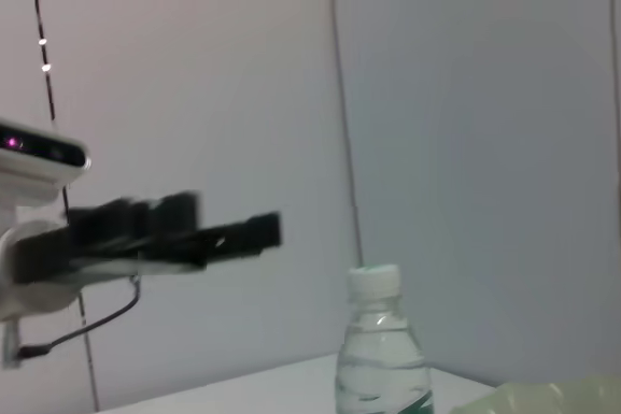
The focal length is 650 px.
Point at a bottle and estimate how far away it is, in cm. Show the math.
Pixel: (383, 395)
Endpoints: (336, 395), (431, 389)
Size in pixels = √((431 − 336)² + (395 − 389)²) = 95 px
True size ≈ 5.7 cm
Distance from the camera = focal length × true size ÷ size in pixels = 650 × 5.7 ÷ 95 = 39.0 cm
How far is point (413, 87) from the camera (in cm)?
74.4
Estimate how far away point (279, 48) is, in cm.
82.6
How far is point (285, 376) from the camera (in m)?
0.809
